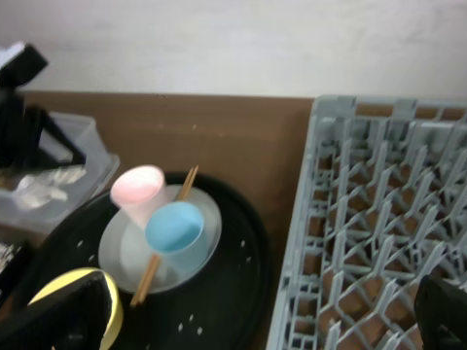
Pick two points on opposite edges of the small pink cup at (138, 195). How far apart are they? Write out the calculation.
True size ≈ 7.8 cm
Edges: (124, 210), (162, 171)
Apparent size = √((162 − 124)² + (210 − 171)²) = 54 px
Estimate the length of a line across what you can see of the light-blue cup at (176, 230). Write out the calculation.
True size ≈ 8.9 cm
Edges: (158, 210), (203, 259)
Apparent size = √((203 − 158)² + (259 − 210)²) = 67 px
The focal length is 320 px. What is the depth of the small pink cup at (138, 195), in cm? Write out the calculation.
Depth = focal length × true size / apparent size = 320 × 7.8 / 54 = 46.2 cm
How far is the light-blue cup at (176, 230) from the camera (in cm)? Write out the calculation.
Depth = focal length × true size / apparent size = 320 × 8.9 / 67 = 42.5 cm
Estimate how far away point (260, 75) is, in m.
0.712
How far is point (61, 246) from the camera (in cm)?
50.5
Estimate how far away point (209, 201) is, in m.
0.514
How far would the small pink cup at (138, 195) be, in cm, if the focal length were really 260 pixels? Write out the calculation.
Depth = focal length × true size / apparent size = 260 × 7.8 / 54 = 37.6 cm
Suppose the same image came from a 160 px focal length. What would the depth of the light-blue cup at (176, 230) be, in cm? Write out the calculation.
Depth = focal length × true size / apparent size = 160 × 8.9 / 67 = 21.3 cm
